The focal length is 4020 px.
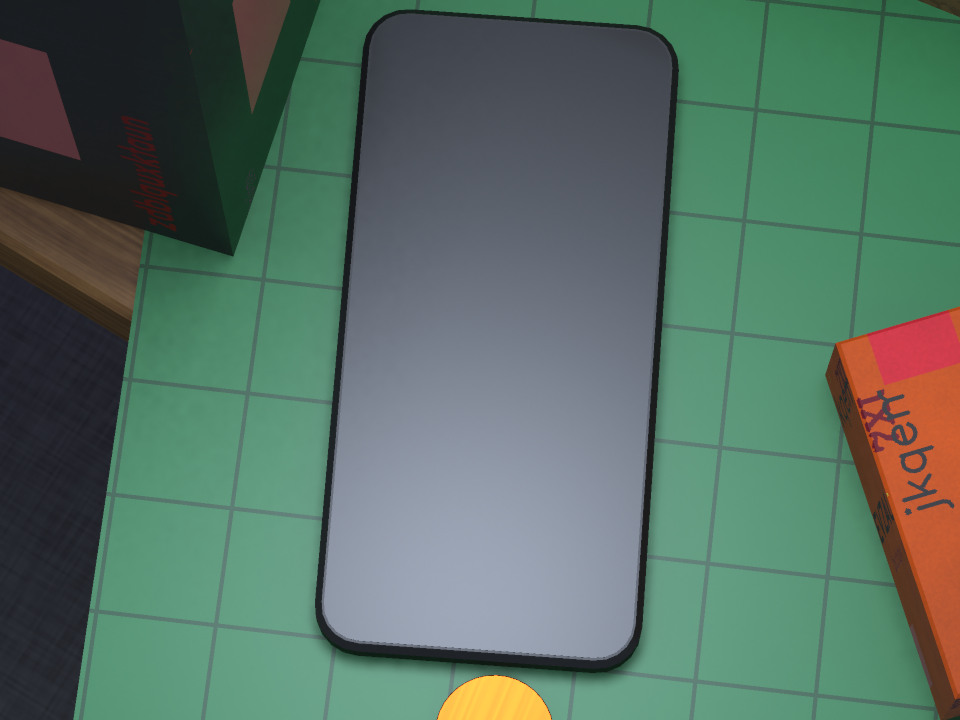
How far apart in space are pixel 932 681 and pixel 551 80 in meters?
0.156

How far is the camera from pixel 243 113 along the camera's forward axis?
0.836 m

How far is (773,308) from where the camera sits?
2.886 feet

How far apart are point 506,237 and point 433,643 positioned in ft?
0.299

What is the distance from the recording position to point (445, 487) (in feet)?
2.824

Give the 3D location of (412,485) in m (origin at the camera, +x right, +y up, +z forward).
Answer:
(-0.014, -0.027, 0.861)

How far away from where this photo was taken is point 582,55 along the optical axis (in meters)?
0.886

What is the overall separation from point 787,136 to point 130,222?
14.6cm

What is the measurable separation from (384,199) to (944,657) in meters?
0.159

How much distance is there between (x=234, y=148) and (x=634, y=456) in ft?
0.358

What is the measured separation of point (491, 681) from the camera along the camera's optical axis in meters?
0.856

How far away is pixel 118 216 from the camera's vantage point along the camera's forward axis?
2.884ft

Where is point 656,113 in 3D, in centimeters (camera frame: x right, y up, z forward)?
(3.9, 5.4, 88.2)

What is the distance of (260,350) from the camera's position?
877 mm

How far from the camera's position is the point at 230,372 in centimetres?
87.6

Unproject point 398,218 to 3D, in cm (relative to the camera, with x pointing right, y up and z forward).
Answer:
(-1.8, 3.1, 87.6)

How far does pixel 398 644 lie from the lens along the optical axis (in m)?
0.852

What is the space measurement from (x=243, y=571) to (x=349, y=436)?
0.121ft
